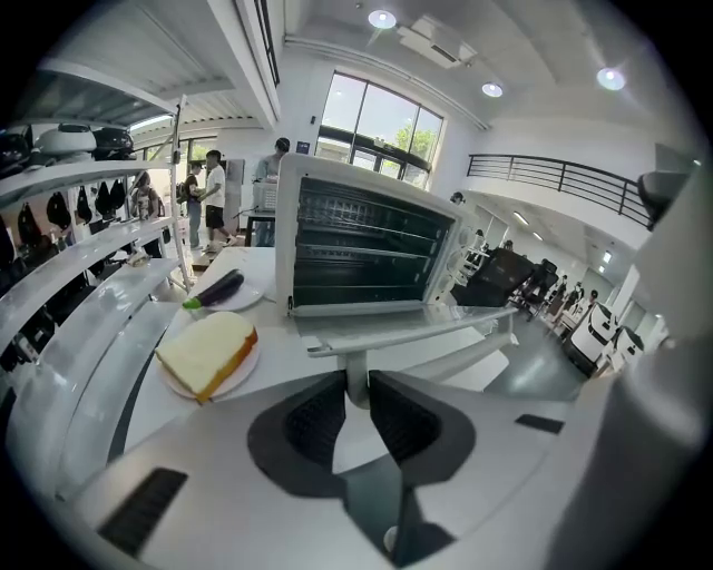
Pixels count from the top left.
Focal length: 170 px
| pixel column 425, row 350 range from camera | 317mm. |
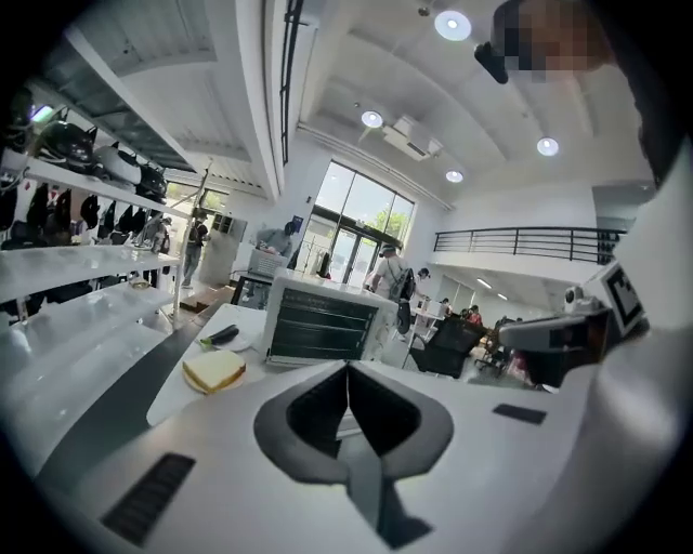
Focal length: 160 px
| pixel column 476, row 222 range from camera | 4354mm. |
